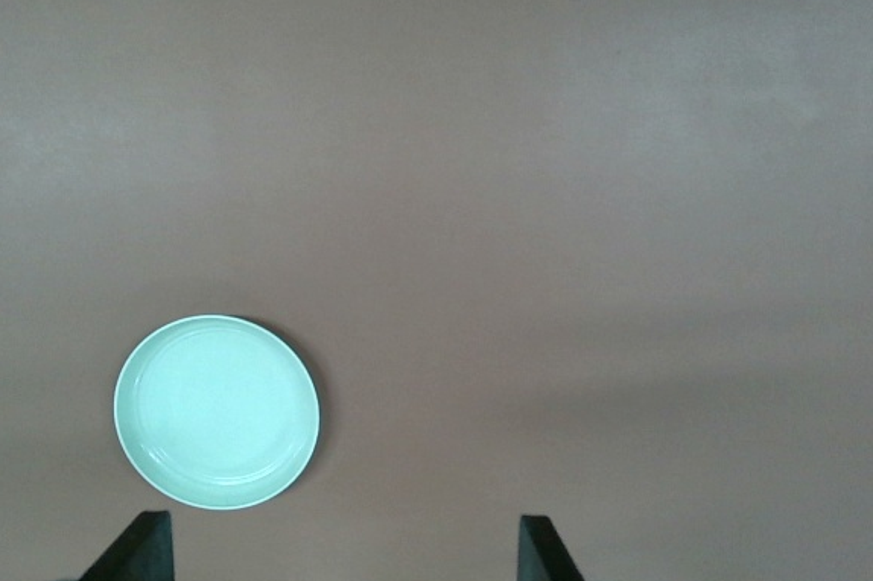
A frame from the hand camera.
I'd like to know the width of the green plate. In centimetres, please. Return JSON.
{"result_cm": 19.9}
